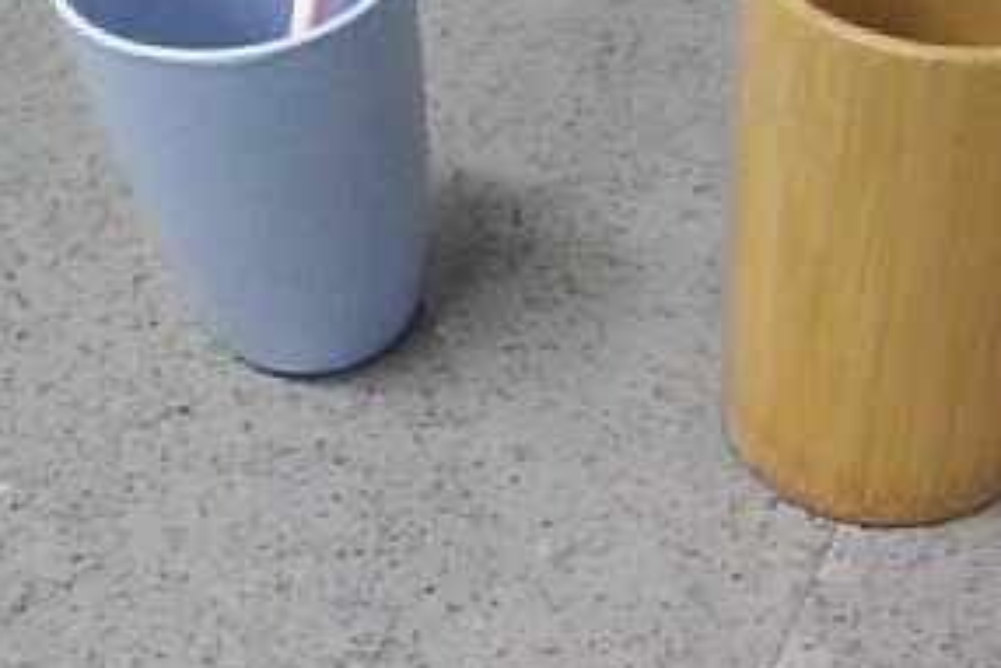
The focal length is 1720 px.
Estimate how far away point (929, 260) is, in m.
0.34
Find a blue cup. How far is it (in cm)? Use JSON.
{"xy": [271, 152], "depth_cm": 37.2}
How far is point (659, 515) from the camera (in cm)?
41.1
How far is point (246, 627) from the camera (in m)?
0.39
